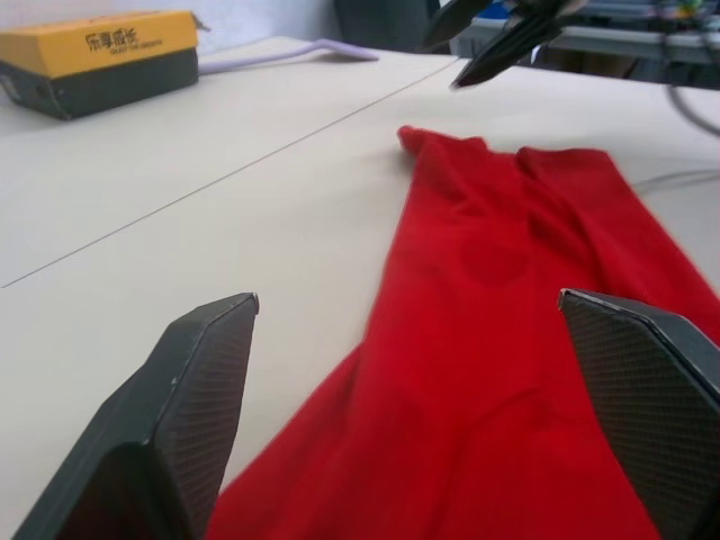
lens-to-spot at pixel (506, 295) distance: 214 millimeters
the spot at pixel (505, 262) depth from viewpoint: 233 millimeters
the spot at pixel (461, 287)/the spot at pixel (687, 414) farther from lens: the spot at pixel (461, 287)
